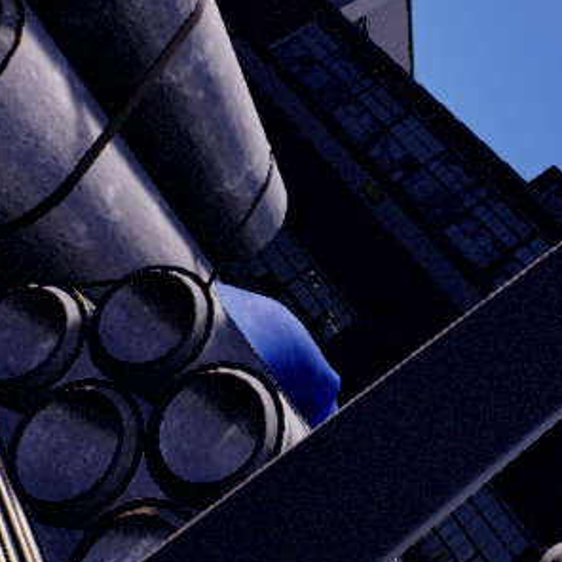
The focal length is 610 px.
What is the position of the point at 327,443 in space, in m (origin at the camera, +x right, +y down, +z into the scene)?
(0.07, 0.21, 0.82)

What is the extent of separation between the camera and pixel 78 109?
223 inches

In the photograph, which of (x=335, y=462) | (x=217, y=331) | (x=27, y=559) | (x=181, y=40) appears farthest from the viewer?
(x=181, y=40)

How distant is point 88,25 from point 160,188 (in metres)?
2.68

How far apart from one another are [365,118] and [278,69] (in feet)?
8.27

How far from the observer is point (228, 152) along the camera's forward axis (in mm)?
7988

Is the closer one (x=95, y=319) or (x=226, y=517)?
(x=226, y=517)

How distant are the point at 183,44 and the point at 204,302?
2.95 metres

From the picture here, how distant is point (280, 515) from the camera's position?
79 centimetres

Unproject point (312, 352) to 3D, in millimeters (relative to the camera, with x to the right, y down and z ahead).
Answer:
(356, 689, 6126)

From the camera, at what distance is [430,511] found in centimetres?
75

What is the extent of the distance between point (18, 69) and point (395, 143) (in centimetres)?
894

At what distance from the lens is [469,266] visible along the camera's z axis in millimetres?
10826

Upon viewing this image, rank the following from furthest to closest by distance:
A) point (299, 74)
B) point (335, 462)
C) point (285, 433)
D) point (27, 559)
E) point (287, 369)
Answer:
point (299, 74)
point (287, 369)
point (285, 433)
point (27, 559)
point (335, 462)

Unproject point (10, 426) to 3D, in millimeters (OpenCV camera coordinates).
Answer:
(-2103, 1135, 5360)

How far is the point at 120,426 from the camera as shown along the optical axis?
15.7ft

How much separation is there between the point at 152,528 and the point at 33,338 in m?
2.20

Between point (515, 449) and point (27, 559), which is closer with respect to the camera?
point (515, 449)

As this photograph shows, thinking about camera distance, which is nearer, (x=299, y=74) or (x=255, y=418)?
(x=255, y=418)

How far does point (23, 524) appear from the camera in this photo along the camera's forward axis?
163 inches

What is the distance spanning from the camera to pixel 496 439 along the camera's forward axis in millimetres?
766

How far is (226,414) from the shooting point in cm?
567

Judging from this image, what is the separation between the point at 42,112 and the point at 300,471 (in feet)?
16.6
